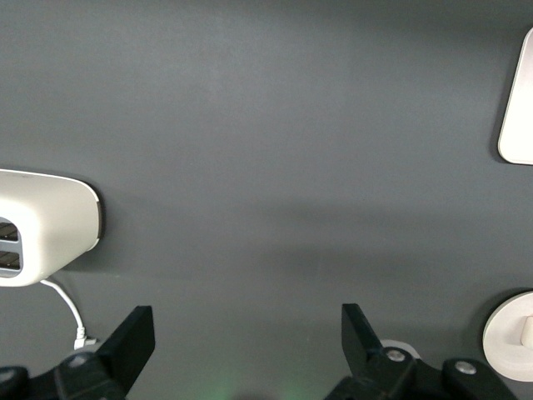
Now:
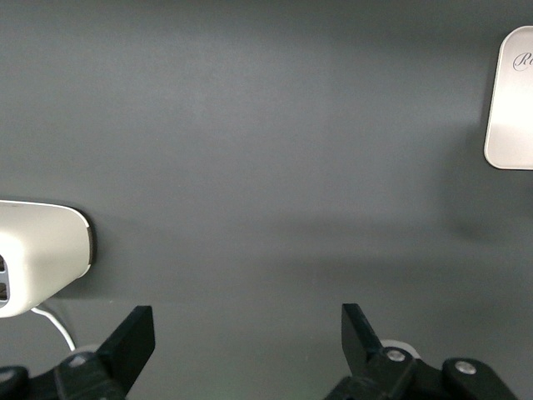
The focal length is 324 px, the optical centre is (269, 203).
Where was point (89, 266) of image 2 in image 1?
[97, 240]
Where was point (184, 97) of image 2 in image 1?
[200, 74]
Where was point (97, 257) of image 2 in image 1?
[105, 231]
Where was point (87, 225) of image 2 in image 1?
[96, 199]
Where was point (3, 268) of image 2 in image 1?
[17, 238]
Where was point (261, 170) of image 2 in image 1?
[275, 152]
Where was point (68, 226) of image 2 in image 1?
[79, 200]
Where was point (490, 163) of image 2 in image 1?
[503, 157]
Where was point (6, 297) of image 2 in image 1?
[19, 267]
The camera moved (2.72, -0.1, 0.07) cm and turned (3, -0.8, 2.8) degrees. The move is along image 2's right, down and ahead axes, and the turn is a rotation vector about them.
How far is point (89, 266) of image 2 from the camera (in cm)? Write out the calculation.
Match in image 1: (97, 240)
Lens distortion: small
With the camera's turn undone = (97, 240) rotated by (-3, 0.8, -2.8) degrees = (104, 265)
Parallax in x = 104 - 89 = 15 px
Pixels from centre = 104 - 269 = -165 px
Depth = (focal length × move right - pixels from centre × move ahead) / parallax = (324 × 2.72 - (-165) × 0.07) / 15 = (881.28 - (-11.55)) / 15 = 892.83 / 15 = 59.5 cm
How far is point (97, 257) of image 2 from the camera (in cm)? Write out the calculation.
Match in image 1: (105, 231)
Lens distortion: small
With the camera's turn undone = (105, 231) rotated by (-3, 0.8, -2.8) degrees = (112, 256)
Parallax in x = 112 - 97 = 15 px
Pixels from centre = 112 - 269 = -157 px
Depth = (focal length × move right - pixels from centre × move ahead) / parallax = (324 × 2.72 - (-157) × 0.07) / 15 = (881.28 - (-10.99)) / 15 = 892.27 / 15 = 59.5 cm
